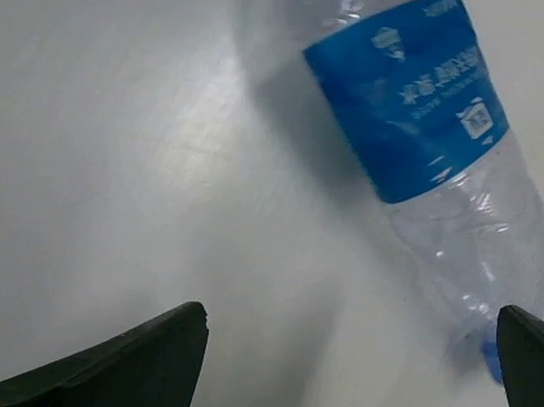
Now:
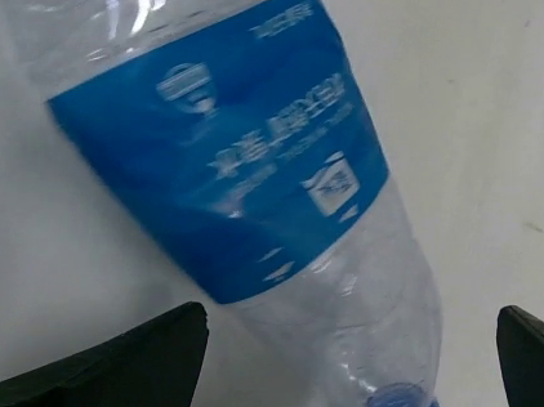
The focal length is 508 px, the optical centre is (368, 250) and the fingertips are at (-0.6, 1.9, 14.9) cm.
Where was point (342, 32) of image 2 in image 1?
[473, 20]
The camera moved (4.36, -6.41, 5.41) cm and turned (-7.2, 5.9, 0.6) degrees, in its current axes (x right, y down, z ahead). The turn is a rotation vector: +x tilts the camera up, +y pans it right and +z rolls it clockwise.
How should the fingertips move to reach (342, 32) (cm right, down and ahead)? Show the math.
In image 1: (473, 20)
Lens distortion: small
Corrected for the turn = (473, 20) rotated by (7.2, -5.9, -0.6) degrees = (422, -58)
Parallax in y = -58 - 32 = -90 px
Pixels from centre = -58 - 250 = -308 px
Depth = (focal length * move down - pixels from centre * move ahead) / parallax = (508 * (-6.41) - (-308) * 5.41) / (-90) = (-3256.28 - (-1666.28)) / (-90) = -1590 / (-90) = 17.7 cm
Right of the camera = (x - centre x) * depth / focal length = (342 - 368) * 17.7 / 508 = -0.9 cm
Down from the camera = (y - centre y) * depth / focal length = (32 - 250) * 17.7 / 508 = -7.6 cm
From the fingertips = (right, down, depth) - fingertips = (-0.9, -7.6, 17.7) - (-0.6, 1.9, 14.9) = (-0.3, -9.5, 2.8) cm
If I closed now, would that point be between the fingertips? no
